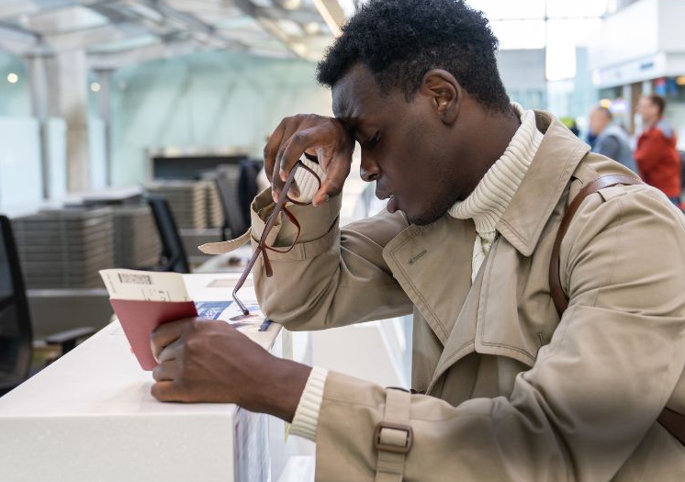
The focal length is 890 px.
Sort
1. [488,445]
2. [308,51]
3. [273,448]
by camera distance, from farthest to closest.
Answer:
[308,51], [273,448], [488,445]

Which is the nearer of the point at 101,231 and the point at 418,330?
the point at 418,330

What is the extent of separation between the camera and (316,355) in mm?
3014

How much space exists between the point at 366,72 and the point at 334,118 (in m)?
0.09

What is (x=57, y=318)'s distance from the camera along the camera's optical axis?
6792 mm

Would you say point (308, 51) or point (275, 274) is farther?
point (308, 51)

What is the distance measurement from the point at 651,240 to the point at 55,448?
75 centimetres

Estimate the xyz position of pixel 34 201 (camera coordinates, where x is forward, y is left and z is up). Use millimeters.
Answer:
(12553, 4391, 563)

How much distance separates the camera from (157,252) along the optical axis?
8.78 m

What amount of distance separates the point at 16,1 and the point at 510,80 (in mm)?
9831

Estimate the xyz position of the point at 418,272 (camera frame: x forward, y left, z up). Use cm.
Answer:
(145, -12, -5)

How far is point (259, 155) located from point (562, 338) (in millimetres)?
21492

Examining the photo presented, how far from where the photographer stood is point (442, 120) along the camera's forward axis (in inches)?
51.7

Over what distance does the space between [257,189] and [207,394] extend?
8.21 metres

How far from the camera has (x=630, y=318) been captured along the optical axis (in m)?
1.05

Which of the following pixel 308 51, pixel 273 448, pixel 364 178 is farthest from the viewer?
pixel 308 51

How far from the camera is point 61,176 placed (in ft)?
45.1

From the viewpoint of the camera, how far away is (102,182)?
63.9 feet

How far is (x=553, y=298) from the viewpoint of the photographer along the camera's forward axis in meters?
1.24

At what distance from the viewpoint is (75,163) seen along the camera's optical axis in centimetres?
1450

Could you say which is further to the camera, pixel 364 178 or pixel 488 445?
pixel 364 178

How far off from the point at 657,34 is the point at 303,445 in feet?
48.6

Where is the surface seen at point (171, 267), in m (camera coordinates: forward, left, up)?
(6.06, 1.17, -0.18)
